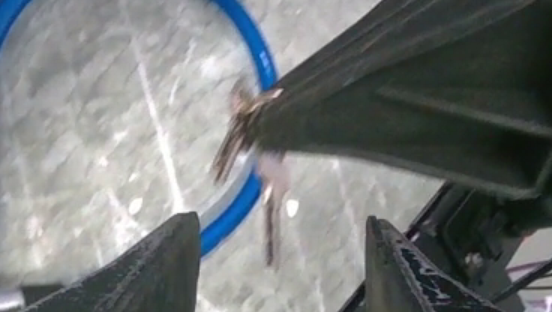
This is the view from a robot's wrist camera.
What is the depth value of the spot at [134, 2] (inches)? 14.8 inches.
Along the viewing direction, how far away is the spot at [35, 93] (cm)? 33.1 centimetres.
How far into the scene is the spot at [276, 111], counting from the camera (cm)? 17.2 centimetres.
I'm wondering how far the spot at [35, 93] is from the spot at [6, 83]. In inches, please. 0.6 inches.
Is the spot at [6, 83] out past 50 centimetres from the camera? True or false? False.
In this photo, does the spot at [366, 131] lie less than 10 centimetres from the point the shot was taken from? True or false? False.
